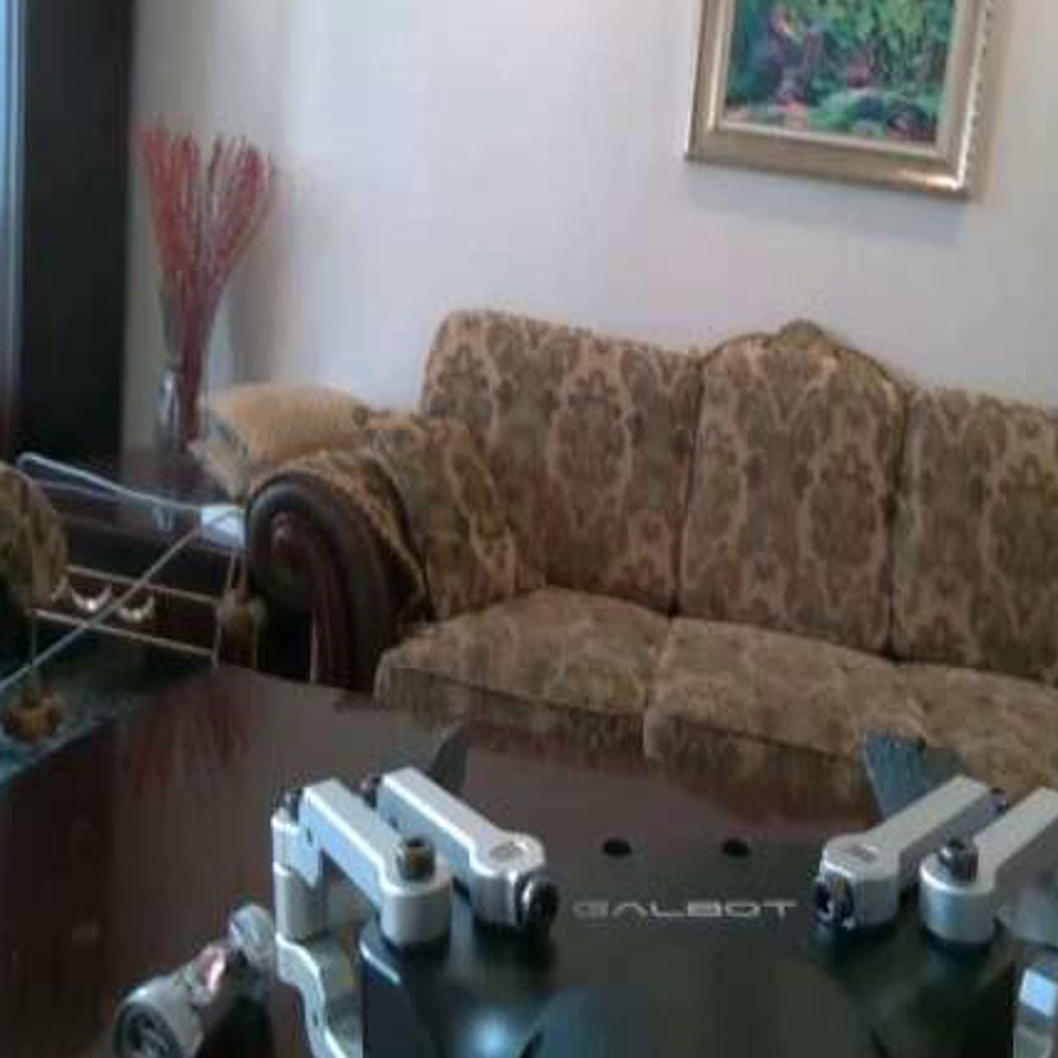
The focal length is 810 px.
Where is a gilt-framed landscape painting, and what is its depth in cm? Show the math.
Pixel: (848, 3)
Edge pixels: (705, 6), (987, 35)
Apparent span = √((987 − 705)² + (35 − 6)²) = 283 px
Physical span ≈ 79.2 cm
Depth = focal length × physical span / apparent span = 810 × 79.2 / 283 = 226.7 cm
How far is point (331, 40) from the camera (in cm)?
253.7
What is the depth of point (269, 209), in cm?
260.2
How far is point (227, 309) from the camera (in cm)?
264.1
